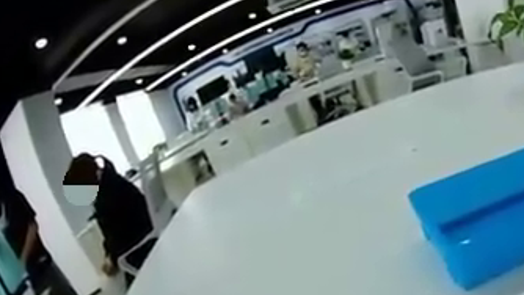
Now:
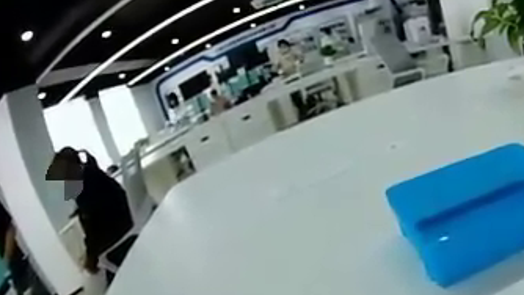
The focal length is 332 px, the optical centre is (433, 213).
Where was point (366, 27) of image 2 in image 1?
[383, 30]
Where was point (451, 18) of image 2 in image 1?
[467, 20]
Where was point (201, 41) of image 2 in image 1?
[218, 46]
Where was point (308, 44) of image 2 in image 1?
[325, 48]
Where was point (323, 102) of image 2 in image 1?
[342, 106]
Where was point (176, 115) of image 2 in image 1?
[195, 119]
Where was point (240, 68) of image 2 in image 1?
[258, 72]
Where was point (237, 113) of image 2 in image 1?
[256, 117]
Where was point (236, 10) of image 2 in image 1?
[252, 15]
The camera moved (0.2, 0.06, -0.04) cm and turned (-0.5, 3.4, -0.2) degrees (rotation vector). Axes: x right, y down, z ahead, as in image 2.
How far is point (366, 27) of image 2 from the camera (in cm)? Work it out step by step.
Match in image 1: (383, 30)
Lens distortion: too large to triangulate
Estimated depth ≈ 285.8 cm
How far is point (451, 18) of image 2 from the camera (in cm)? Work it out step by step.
Match in image 1: (467, 20)
Lens distortion: too large to triangulate
Estimated depth ≈ 308.7 cm
